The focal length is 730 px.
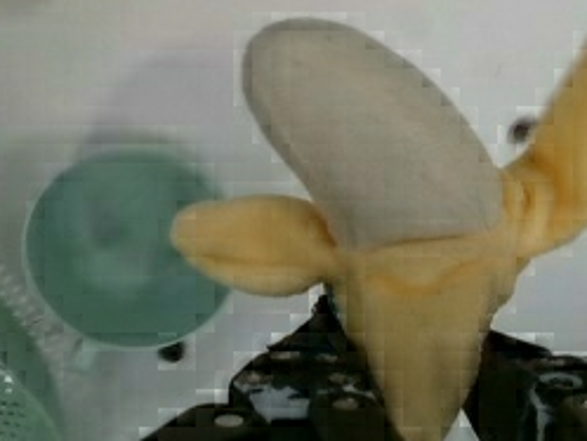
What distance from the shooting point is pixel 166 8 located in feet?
1.445

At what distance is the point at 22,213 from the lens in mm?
436

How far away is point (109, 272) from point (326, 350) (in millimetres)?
317

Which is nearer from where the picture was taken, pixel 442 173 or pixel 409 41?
pixel 442 173

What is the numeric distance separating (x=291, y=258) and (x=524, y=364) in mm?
59

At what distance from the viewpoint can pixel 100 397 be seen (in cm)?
46.3

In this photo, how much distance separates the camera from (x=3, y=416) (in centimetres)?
41.5

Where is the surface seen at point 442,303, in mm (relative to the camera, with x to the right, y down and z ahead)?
(33, 18, 162)

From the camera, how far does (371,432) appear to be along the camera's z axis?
0.105 metres

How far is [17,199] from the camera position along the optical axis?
436mm

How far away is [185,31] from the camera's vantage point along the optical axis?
442 mm

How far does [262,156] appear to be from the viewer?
0.448 m

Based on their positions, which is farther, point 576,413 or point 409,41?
point 409,41

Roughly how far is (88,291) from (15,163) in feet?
0.294

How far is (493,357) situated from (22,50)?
372 mm

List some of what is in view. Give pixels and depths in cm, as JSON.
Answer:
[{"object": "banana", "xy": [401, 255], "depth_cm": 16.6}, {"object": "mug", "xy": [114, 248], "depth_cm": 44.1}]

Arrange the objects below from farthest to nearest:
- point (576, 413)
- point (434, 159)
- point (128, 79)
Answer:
point (128, 79) → point (434, 159) → point (576, 413)

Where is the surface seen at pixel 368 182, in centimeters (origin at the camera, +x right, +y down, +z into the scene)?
(1.7, -0.9, 16.5)
